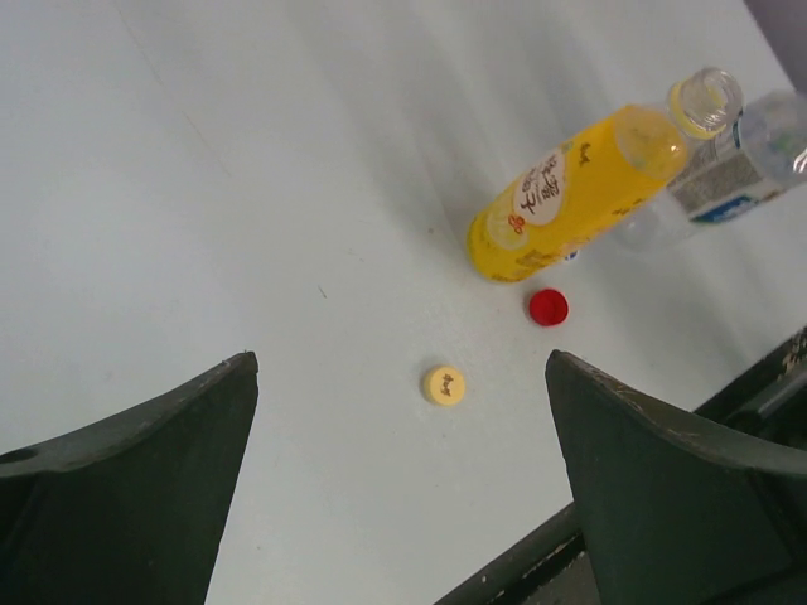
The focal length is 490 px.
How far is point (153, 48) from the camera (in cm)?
36.9
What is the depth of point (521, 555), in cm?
37.3
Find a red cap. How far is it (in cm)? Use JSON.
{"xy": [547, 303], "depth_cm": 42.1}
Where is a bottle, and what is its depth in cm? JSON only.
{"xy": [600, 175], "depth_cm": 27.5}
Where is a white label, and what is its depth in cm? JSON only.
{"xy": [539, 192], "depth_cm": 31.4}
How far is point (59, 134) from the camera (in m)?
0.338
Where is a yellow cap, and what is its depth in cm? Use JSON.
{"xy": [444, 383], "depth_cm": 37.5}
